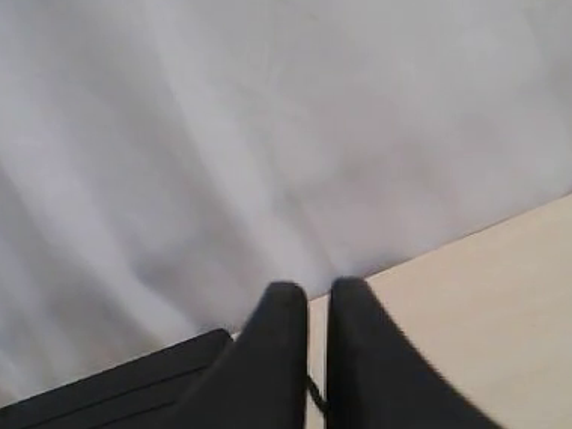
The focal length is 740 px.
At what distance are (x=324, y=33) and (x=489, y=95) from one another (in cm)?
16.2

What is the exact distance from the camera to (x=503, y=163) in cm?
69.9

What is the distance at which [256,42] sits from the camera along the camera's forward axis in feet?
2.21

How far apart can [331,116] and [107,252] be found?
0.28 meters

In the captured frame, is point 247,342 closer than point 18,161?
Yes

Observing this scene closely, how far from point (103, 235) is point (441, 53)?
0.39 m

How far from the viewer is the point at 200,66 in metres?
0.69

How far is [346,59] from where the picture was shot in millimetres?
670

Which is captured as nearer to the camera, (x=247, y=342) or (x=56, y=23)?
(x=247, y=342)

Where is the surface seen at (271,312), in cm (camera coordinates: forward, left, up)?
(11.1, 0.2, -1.4)

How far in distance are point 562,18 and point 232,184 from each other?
34.2cm

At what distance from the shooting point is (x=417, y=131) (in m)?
0.69

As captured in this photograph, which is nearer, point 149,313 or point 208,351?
point 208,351

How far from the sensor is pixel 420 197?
0.72 meters

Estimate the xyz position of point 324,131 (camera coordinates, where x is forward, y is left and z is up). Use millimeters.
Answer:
(704, -37, 79)

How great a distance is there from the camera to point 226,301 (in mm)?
804

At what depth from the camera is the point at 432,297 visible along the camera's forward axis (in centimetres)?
66.5

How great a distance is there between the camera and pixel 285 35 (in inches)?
26.26

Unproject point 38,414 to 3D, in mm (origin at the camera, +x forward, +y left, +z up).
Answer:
(677, 219, -176)

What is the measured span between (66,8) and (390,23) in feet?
0.97

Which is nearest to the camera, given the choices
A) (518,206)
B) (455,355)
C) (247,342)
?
(247,342)

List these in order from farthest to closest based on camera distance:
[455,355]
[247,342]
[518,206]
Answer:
1. [518,206]
2. [455,355]
3. [247,342]

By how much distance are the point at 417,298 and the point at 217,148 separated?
23.8 centimetres
